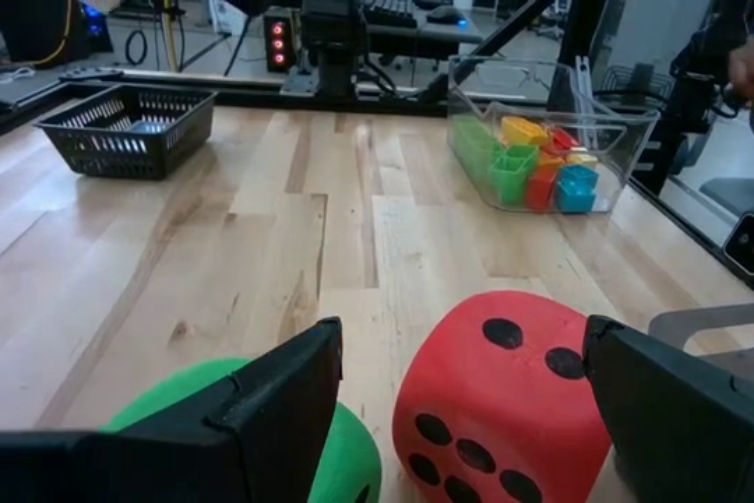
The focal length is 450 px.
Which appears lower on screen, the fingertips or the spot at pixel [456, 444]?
The spot at pixel [456, 444]
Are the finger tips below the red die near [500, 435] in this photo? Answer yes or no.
No
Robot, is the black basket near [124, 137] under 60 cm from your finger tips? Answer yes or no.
Yes
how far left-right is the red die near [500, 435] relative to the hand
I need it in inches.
Right 0.6 in
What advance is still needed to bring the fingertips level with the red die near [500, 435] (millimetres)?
29 mm
